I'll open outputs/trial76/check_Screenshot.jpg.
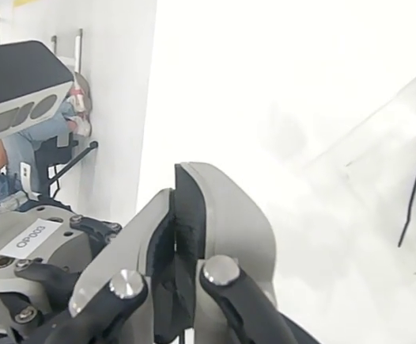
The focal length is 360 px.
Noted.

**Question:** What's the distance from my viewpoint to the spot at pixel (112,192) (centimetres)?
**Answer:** 213.8

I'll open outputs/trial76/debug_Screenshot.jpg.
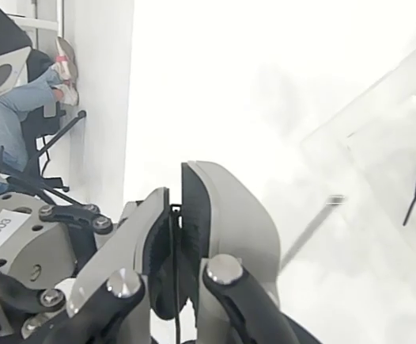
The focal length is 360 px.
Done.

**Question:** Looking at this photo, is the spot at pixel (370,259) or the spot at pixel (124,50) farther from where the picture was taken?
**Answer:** spot at pixel (124,50)

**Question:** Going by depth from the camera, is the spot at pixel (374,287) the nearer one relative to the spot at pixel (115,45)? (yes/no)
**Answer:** yes

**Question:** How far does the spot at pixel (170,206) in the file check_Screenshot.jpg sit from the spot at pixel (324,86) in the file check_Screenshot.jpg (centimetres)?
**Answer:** 20.6

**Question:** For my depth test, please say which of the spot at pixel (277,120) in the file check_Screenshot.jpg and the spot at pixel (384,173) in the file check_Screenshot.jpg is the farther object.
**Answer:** spot at pixel (277,120) in the file check_Screenshot.jpg

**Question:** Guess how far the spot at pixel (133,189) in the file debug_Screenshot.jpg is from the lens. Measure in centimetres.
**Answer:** 48.4

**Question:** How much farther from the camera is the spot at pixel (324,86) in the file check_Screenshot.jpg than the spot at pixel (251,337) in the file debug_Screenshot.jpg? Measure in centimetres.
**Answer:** 21.1

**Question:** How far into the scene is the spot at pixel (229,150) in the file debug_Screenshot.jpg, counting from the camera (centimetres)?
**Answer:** 33.3

